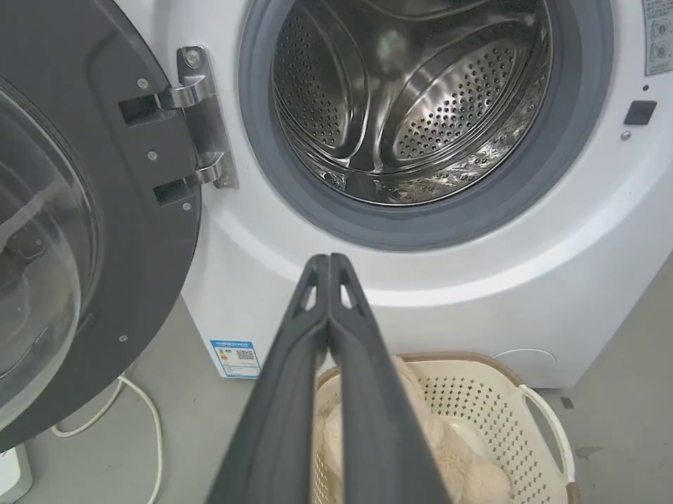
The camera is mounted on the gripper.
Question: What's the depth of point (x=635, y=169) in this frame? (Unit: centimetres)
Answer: 33.2 centimetres.

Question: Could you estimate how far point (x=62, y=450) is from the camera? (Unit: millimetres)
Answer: 562 millimetres.

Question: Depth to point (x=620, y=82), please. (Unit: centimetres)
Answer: 28.6 centimetres.

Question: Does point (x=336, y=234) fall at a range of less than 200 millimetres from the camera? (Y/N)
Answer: N.

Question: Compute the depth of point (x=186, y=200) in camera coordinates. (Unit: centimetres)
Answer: 32.2 centimetres.

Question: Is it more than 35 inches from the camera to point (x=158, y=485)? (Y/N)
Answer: N.

